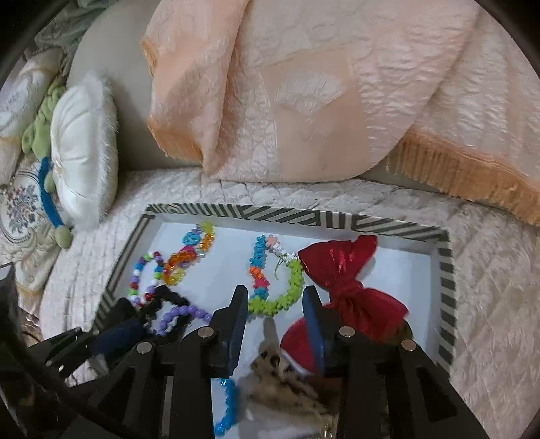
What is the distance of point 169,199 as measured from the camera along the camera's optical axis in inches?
12.03

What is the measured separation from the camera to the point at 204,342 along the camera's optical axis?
0.232ft

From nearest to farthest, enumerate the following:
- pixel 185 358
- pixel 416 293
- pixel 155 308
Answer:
pixel 185 358, pixel 416 293, pixel 155 308

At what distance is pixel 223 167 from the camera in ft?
0.90

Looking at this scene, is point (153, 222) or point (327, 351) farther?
point (153, 222)

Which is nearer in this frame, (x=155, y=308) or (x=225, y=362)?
(x=225, y=362)

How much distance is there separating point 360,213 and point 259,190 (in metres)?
0.12

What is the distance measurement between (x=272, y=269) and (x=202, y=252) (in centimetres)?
8.1

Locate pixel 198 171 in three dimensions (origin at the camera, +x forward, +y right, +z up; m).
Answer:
(0.339, -0.129, 0.121)

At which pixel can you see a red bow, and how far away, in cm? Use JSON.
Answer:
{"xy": [348, 270], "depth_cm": 14.1}

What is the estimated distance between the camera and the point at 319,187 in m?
0.23

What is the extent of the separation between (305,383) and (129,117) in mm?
509

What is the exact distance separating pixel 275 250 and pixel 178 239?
125mm

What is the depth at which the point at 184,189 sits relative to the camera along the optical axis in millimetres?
309

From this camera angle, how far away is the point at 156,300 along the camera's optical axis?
189 millimetres

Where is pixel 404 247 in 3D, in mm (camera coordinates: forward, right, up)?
(152, 113, -7)

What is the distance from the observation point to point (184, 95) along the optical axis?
17.7 cm

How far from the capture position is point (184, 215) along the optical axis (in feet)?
0.76
